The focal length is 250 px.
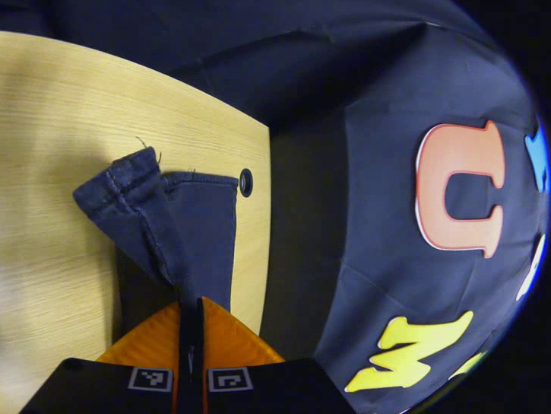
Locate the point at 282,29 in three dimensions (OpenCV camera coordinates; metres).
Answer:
(0.053, -0.396, 0.368)

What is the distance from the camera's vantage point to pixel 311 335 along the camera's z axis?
1.669 feet

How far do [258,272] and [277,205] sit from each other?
16.2 cm

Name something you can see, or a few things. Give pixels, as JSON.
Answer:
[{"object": "cuffs", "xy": [162, 220]}]

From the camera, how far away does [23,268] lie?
85 mm

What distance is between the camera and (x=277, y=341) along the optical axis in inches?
21.59

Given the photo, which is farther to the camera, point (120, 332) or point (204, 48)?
point (204, 48)

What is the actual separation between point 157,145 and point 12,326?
0.224m

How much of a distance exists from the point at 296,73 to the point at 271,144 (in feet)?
0.609

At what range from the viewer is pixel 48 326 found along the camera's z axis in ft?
0.313

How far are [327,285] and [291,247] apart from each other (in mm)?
121

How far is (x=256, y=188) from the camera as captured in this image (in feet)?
1.501

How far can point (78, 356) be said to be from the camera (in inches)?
4.53

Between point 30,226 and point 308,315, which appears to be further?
point 308,315

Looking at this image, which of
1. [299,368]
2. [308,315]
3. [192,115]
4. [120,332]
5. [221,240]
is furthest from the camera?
[308,315]

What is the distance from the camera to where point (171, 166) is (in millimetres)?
230

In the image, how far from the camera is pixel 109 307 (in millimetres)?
155

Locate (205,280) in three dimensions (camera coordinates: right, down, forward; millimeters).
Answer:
(-86, 109, 293)
